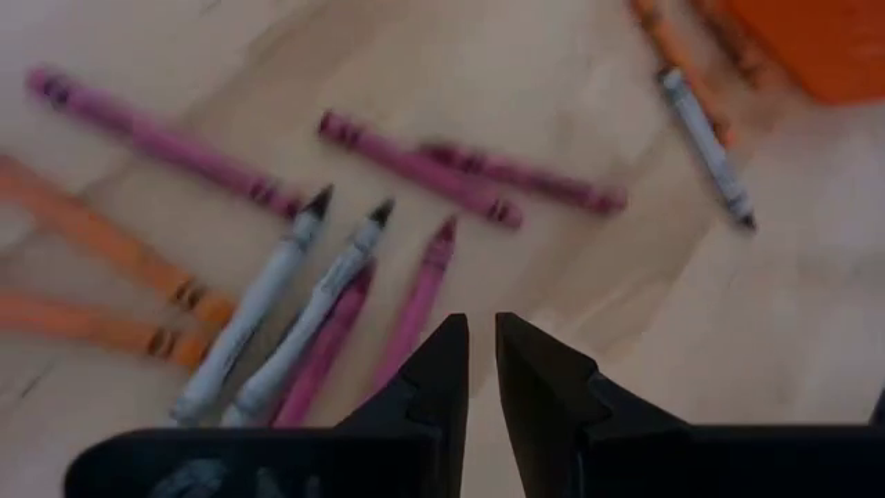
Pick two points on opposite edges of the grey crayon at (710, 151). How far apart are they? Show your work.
Physical size ≈ 8.9 cm
Edge pixels: (666, 69), (752, 228)
Size in pixels = √((752 - 666)² + (228 - 69)²) = 181 px
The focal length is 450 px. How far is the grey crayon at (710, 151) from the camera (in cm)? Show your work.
Distance from the camera = focal length · physical size / size in pixels = 450 · 8.9 / 181 = 22.1 cm
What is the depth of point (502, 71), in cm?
18.3
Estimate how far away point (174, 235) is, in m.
0.138
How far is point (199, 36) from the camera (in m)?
0.145
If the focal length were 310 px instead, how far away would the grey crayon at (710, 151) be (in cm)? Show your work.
Distance from the camera = focal length · physical size / size in pixels = 310 · 8.9 / 181 = 15.2 cm
